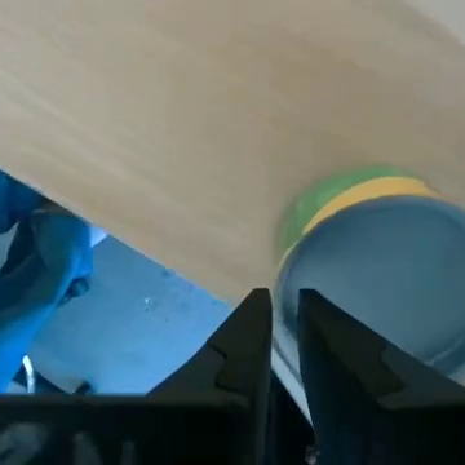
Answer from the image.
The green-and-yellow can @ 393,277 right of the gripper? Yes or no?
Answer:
yes
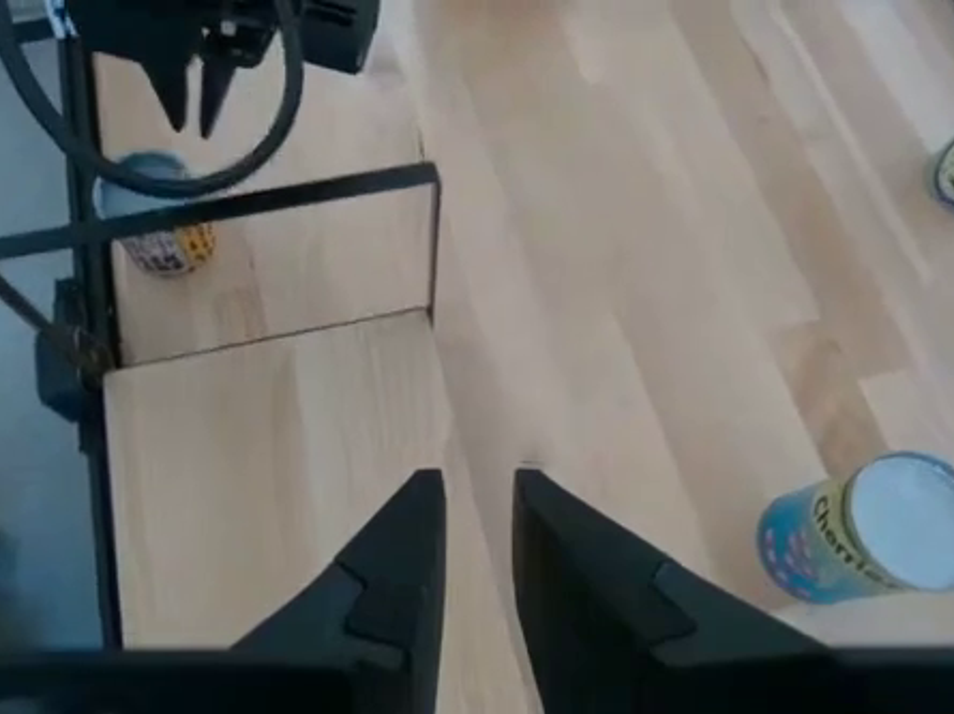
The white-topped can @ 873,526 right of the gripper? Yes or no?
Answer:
yes
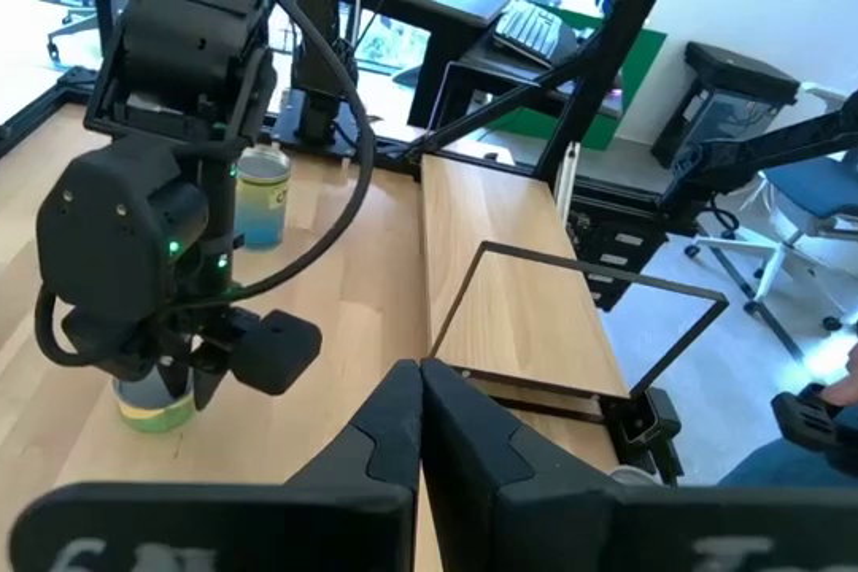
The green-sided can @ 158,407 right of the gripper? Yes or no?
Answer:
no
